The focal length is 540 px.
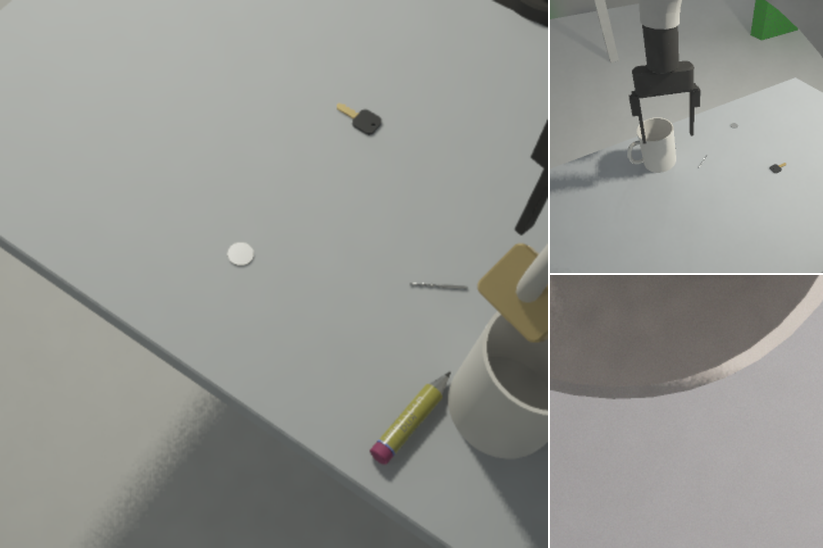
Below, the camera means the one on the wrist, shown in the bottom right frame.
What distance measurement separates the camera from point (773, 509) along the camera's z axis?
0.969 feet

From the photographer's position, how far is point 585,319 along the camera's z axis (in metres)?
0.125

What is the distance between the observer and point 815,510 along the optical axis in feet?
0.962

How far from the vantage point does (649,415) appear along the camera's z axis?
26.0 cm

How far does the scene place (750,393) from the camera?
246mm

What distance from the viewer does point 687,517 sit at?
0.306 m

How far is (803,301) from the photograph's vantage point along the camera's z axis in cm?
9.1
